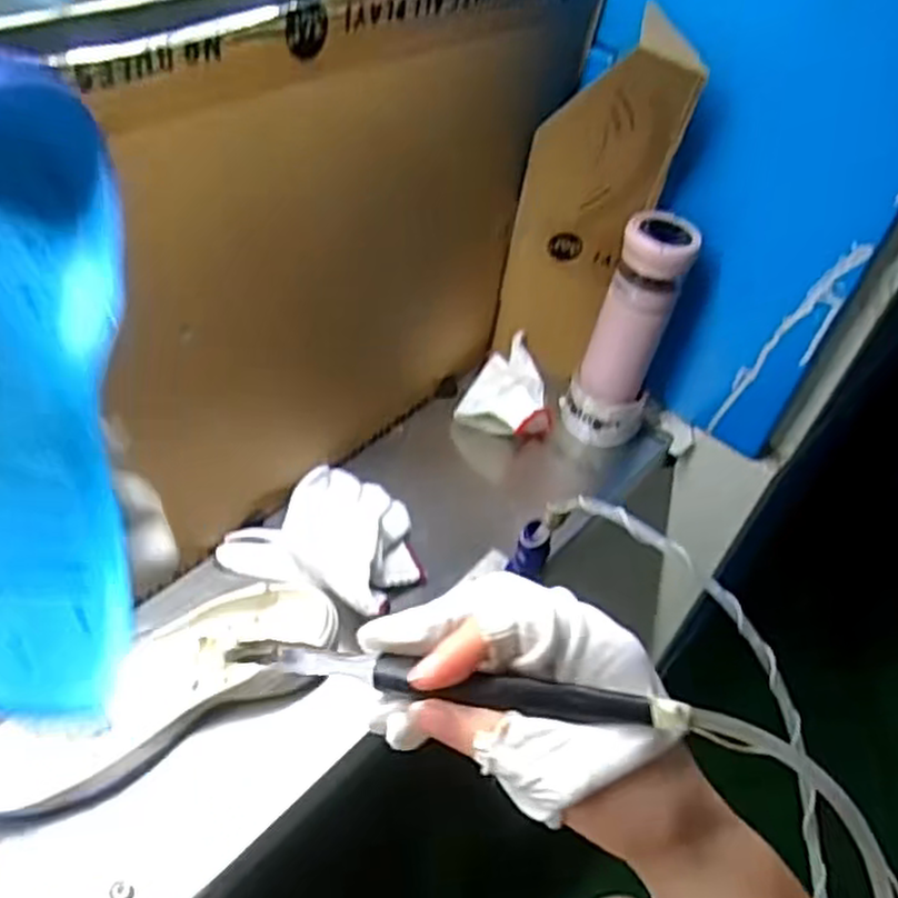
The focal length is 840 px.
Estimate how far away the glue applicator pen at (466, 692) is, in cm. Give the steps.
Edge pixels: (229, 651), (690, 721)
True size across the line of sight ~ 16.8 cm
Size in the image = sqrt((690 - 229)**2 + (721 - 651)**2) = 466 px
Distance = focal length * true size / size in the image = 840 * 16.8 / 466 = 30.3 cm
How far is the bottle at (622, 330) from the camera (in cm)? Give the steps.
Edge pixels: (667, 211), (587, 445)
True size across the line of sight ~ 25.3 cm
Size in the image = sqrt((667 - 587)**2 + (445 - 211)**2) = 247 px
Distance = focal length * true size / size in the image = 840 * 25.3 / 247 = 86.0 cm
